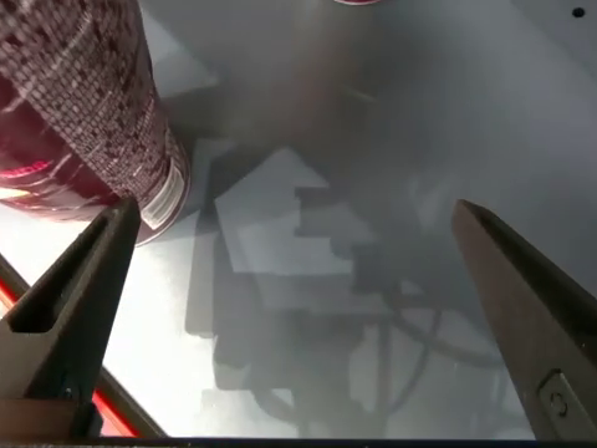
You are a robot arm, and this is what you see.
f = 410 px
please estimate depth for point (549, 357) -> Approximately 8.4 centimeters
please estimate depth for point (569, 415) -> Approximately 7.8 centimeters
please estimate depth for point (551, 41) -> Approximately 25.7 centimeters
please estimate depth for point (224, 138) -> Approximately 20.7 centimeters
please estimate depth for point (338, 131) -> Approximately 22.0 centimeters
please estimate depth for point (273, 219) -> Approximately 20.4 centimeters
